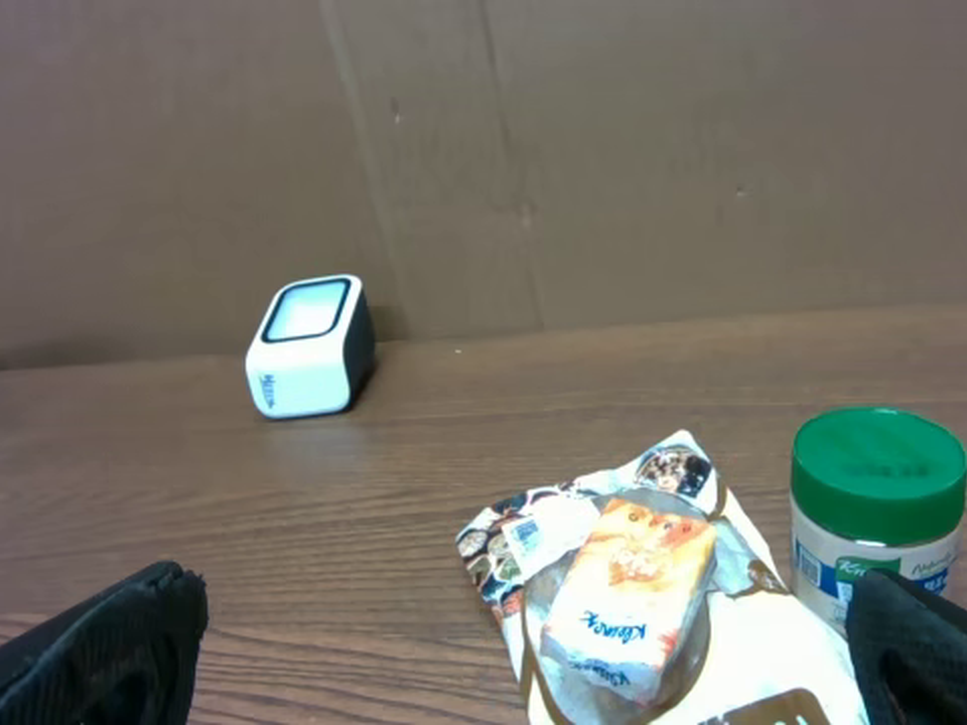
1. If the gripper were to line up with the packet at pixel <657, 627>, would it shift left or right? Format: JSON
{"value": "right"}
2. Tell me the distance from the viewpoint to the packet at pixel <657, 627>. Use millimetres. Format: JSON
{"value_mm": 241}
